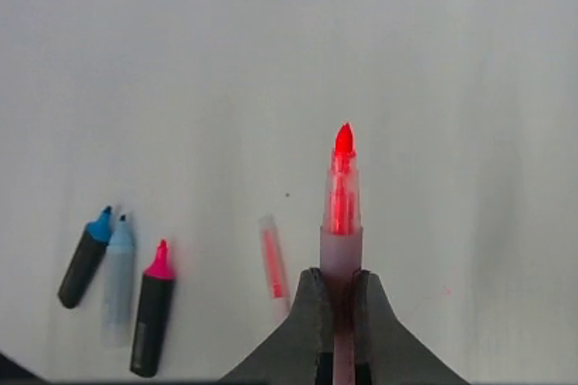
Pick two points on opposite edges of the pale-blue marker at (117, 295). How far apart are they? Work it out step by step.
Real span ≈ 10.2 cm
Opposite edges: (115, 346), (122, 215)
Apparent span = √((122 − 115)² + (346 − 215)²) = 131 px
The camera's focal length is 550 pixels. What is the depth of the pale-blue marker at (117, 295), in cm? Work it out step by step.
Depth = focal length × real span / apparent span = 550 × 10.2 / 131 = 42.8 cm
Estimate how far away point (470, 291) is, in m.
0.273
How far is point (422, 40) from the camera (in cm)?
30.9
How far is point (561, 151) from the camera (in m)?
0.257
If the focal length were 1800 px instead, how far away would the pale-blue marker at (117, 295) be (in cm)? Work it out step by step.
Depth = focal length × real span / apparent span = 1800 × 10.2 / 131 = 140.2 cm
